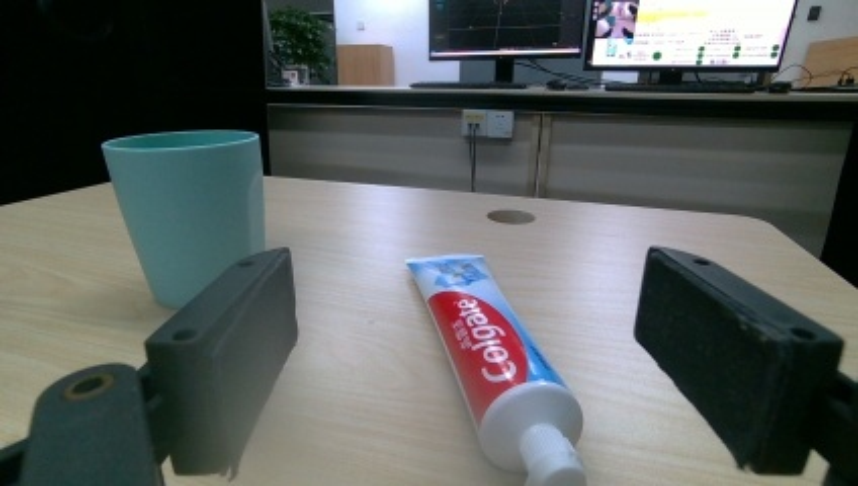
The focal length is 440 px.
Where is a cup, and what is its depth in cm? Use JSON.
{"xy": [187, 175], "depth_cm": 23.6}
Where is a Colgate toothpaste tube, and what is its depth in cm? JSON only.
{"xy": [523, 403], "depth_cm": 14.8}
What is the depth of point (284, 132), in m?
1.64
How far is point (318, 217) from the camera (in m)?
0.45
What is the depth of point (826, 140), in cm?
119.5
